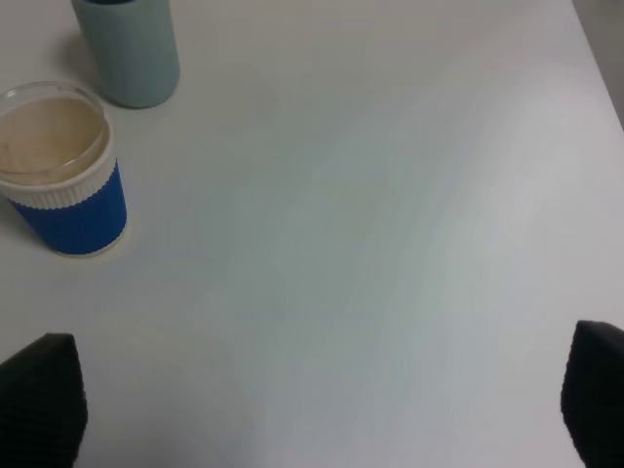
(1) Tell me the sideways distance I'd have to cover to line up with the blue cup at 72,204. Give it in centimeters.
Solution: Left: 13.7 cm
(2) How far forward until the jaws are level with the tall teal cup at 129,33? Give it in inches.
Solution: Approximately 12.7 in
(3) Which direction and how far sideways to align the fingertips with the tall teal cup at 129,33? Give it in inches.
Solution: Left: 4.9 in
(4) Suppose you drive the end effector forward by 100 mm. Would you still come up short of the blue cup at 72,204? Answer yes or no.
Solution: Yes
